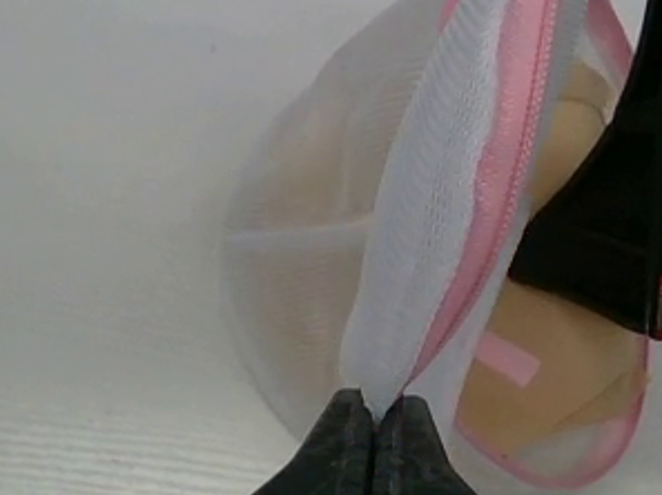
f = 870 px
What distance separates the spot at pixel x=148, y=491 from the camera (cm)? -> 35.1 cm
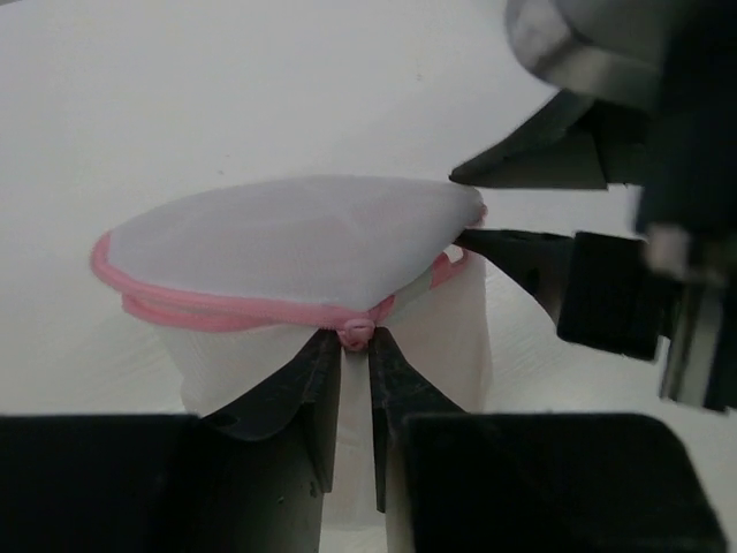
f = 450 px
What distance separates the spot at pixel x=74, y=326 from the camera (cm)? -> 29.4 cm
